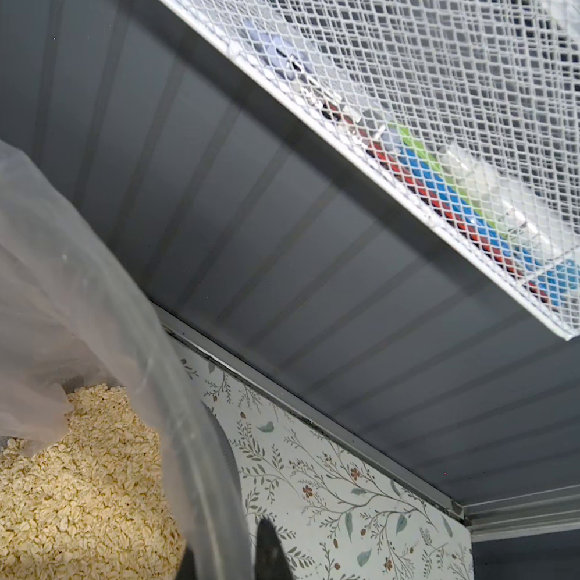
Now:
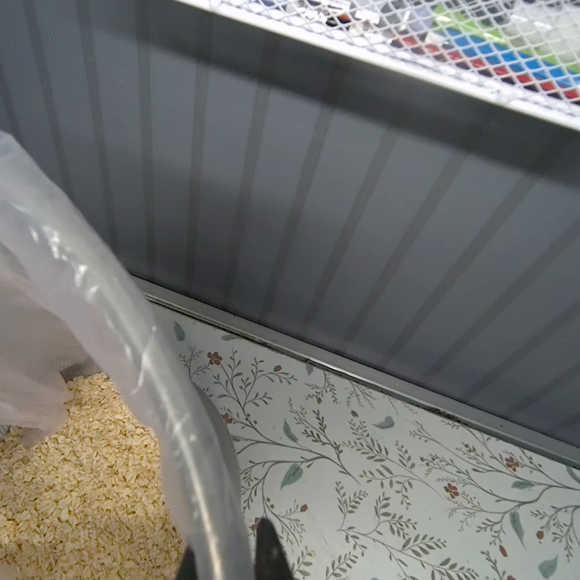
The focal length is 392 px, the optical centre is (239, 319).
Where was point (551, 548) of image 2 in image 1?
[368, 543]
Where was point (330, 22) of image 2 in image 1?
[325, 113]
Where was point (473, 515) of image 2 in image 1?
[319, 513]
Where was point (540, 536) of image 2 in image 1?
[363, 533]
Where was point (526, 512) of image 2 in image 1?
[357, 513]
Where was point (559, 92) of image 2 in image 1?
[466, 232]
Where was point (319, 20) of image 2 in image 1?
[317, 107]
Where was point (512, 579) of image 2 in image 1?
[337, 566]
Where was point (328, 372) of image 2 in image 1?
[227, 373]
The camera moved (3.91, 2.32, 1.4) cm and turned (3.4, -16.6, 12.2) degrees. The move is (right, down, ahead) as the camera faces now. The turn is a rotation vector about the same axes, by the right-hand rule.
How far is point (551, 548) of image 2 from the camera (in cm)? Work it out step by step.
Match in image 1: (368, 543)
Lens distortion: small, but non-square pixels can throw off triangulation
Depth ≈ 41.5 cm
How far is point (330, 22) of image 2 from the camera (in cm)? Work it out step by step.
Match in image 1: (325, 113)
Lens distortion: small, but non-square pixels can throw off triangulation
Depth ≈ 18.0 cm
